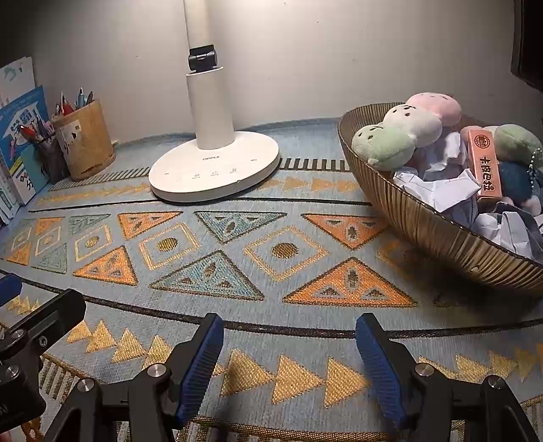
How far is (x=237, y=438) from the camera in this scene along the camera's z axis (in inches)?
3.69

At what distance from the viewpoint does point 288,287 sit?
166 mm

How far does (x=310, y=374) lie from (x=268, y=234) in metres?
0.115

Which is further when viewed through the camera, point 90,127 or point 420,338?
point 90,127

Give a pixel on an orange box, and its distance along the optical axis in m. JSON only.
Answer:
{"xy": [486, 162], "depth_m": 0.129}

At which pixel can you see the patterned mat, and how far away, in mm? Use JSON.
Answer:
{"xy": [284, 289], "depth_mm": 165}

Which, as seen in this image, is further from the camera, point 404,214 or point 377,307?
point 377,307

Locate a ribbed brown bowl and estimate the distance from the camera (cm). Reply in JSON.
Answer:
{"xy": [453, 239], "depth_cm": 10.1}

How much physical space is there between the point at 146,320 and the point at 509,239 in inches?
9.31

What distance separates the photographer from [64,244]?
0.231 meters

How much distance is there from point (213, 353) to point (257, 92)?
34.0 cm

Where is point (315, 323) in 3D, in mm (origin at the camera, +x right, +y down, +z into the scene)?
(26, 60, 144)

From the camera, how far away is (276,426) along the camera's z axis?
0.322 ft

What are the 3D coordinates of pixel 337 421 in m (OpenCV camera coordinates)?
(0.031, 0.097, 0.097)

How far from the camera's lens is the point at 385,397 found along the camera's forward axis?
0.068 meters

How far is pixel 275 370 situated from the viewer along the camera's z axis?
0.403ft

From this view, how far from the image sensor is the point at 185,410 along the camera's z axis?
0.060 metres

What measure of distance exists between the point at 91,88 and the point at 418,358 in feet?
1.904

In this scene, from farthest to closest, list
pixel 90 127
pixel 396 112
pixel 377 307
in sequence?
pixel 90 127 > pixel 396 112 > pixel 377 307

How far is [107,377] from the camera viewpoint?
11.9cm
